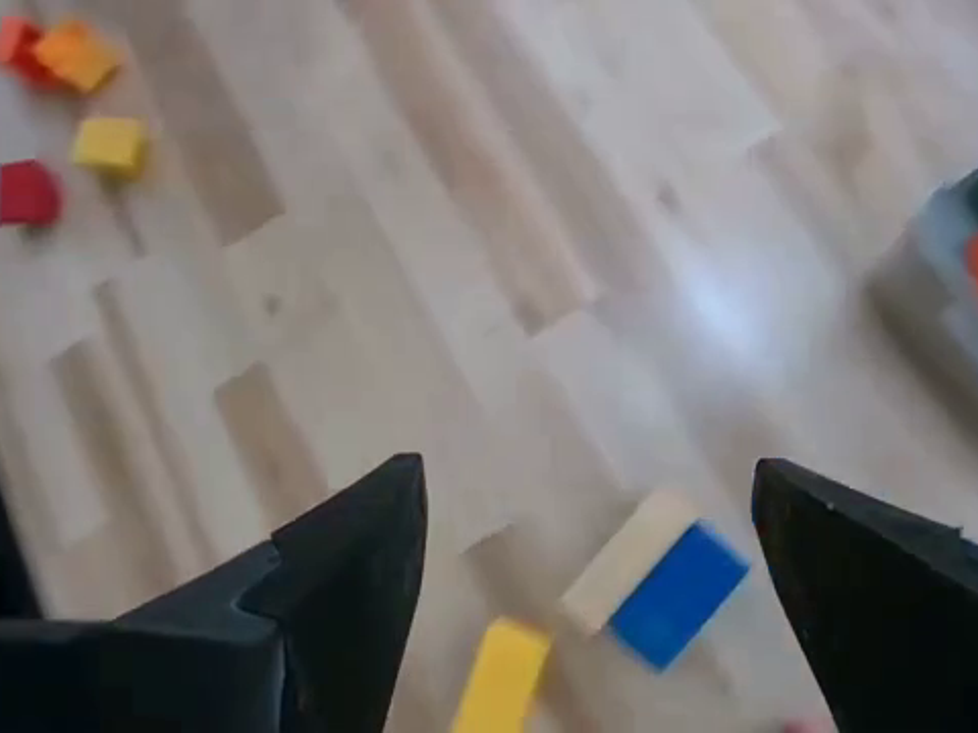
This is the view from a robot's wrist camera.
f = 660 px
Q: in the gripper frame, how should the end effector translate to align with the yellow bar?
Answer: You point straight at the yellow bar after moving 0.9 in left and 7.2 in down.
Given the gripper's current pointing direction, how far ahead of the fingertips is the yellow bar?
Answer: Along where the gripper points, the separation between its tips and the yellow bar is 5.5 in.
